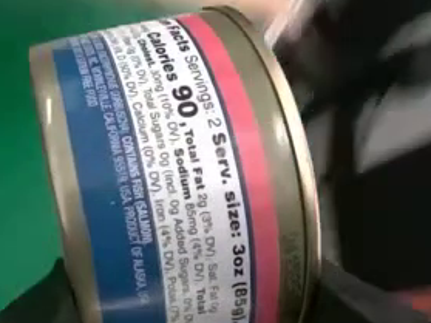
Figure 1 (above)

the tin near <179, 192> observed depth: 8.1 cm
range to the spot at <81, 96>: 8.4 cm
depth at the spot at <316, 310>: 9.0 cm
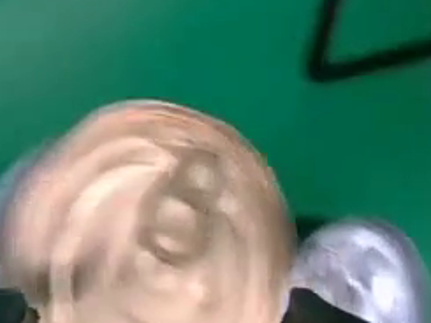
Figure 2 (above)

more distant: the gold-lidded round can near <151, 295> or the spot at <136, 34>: the spot at <136, 34>
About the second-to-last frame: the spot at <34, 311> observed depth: 7.3 cm
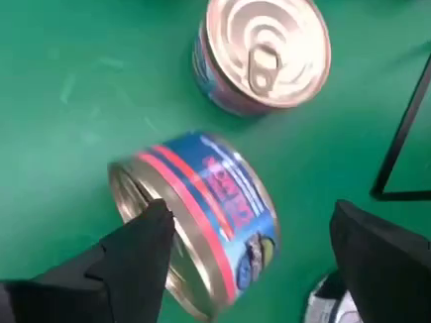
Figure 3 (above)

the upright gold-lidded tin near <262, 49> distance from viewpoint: 18.7 cm
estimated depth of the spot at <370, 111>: 28.0 cm
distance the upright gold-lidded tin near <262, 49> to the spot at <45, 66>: 12.4 cm
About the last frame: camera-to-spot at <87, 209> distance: 17.7 cm
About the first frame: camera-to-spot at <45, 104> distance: 8.3 cm
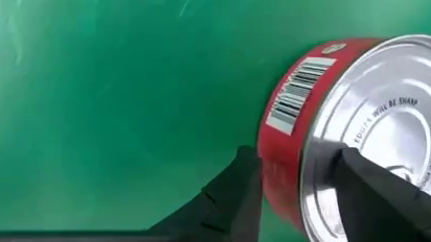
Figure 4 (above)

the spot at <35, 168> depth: 9.6 cm
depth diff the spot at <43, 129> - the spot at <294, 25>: -2.2 cm
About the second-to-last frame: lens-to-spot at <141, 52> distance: 20.4 cm
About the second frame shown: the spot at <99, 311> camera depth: 12.2 cm
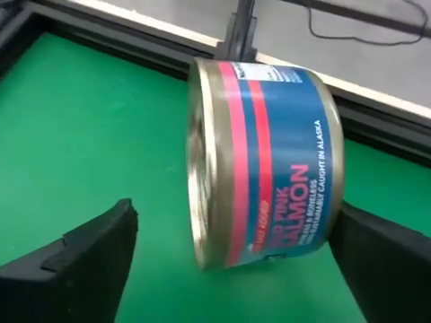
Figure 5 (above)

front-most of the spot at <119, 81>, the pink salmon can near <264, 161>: the pink salmon can near <264, 161>
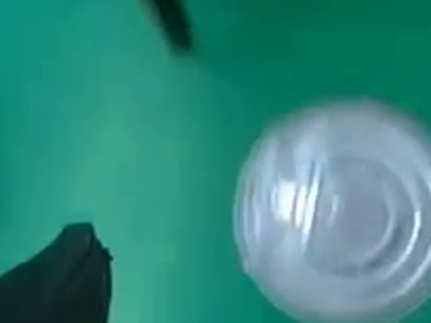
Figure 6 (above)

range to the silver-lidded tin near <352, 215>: 25.8 cm
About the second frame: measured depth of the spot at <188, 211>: 14.1 cm
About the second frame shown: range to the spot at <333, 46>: 26.5 cm
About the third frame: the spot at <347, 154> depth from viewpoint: 26.1 cm
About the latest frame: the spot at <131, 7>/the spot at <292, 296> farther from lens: the spot at <131, 7>
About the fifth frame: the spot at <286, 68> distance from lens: 10.2 cm
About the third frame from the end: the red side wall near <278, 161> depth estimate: 10.4 cm
